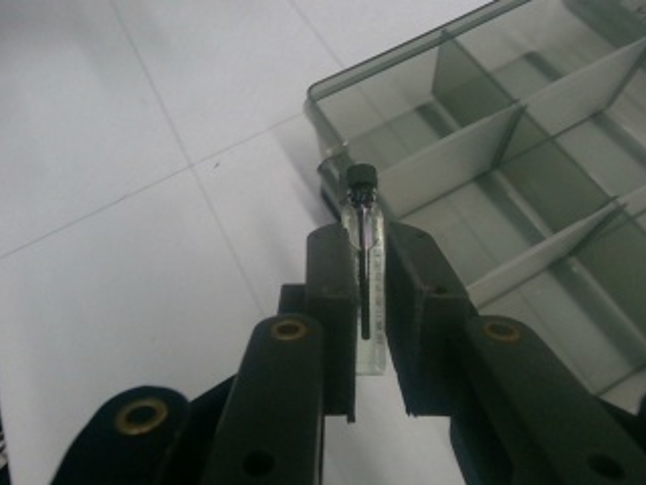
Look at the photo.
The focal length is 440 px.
Question: If you measured straight from the spot at 315,39 to the spot at 17,49 with a ruler, what would you get?
(1) 7.0 inches
(2) 14.5 inches
(3) 1.6 inches
(4) 3.4 inches
Answer: 1

Question: Distance, the spot at 338,354 to the spot at 293,37?
(1) 4.9 inches
(2) 8.3 inches
Answer: 2

Question: Less than 9 inches from the camera: is that where the spot at 469,195 is?
(1) No
(2) Yes
Answer: 2

Question: Find the distance between the spot at 293,37 and the camera.
(1) 2.2 inches
(2) 4.6 inches
(3) 19.8 inches
(4) 9.5 inches
Answer: 4

Question: Quick one: depth of the spot at 338,354?
(1) 3.1 inches
(2) 1.4 inches
(3) 1.0 inches
(4) 2.1 inches
Answer: 1

Question: Tell me how far into the scene the spot at 190,136 sits, measured from the camera.
(1) 21.5 inches
(2) 8.6 inches
(3) 13.6 inches
Answer: 2

Question: Is the spot at 17,49 nearer than 7 inches to the camera or not?
(1) No
(2) Yes
Answer: 1

Question: Estimate the distance that separates the spot at 469,195 and the spot at 418,186.
(1) 0.6 inches
(2) 2.4 inches
(3) 1.2 inches
(4) 0.3 inches
Answer: 3

